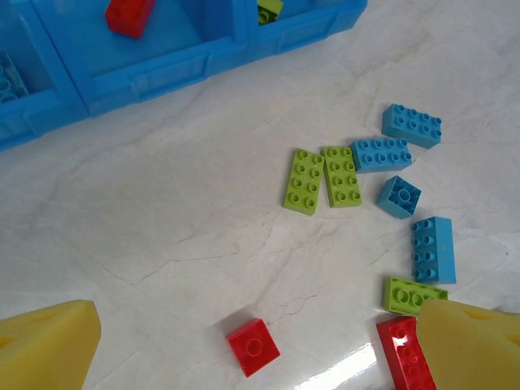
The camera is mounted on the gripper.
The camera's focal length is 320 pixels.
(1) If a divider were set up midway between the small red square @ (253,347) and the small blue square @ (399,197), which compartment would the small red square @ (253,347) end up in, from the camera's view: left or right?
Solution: Left
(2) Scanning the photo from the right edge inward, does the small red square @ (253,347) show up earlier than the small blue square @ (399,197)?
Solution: No
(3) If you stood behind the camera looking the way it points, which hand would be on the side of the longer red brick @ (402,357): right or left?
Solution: Right
